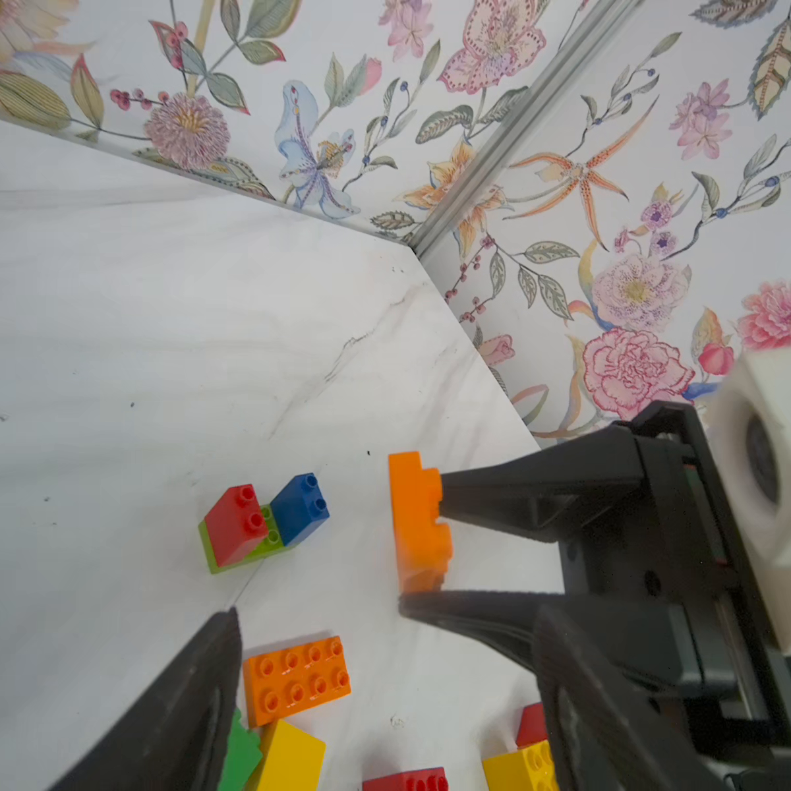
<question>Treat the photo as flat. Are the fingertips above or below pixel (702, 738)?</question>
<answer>above</answer>
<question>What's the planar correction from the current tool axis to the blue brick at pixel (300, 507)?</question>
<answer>left 5.8 centimetres, down 11.0 centimetres</answer>
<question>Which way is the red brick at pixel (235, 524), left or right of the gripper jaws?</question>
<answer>left</answer>
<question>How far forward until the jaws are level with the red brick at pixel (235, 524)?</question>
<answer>13.1 centimetres</answer>
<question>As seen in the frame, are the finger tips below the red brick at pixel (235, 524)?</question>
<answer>yes</answer>
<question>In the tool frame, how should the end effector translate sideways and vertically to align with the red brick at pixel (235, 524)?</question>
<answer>left 8.8 centimetres, down 9.3 centimetres</answer>
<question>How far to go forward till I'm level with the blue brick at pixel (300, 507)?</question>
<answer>16.4 centimetres</answer>
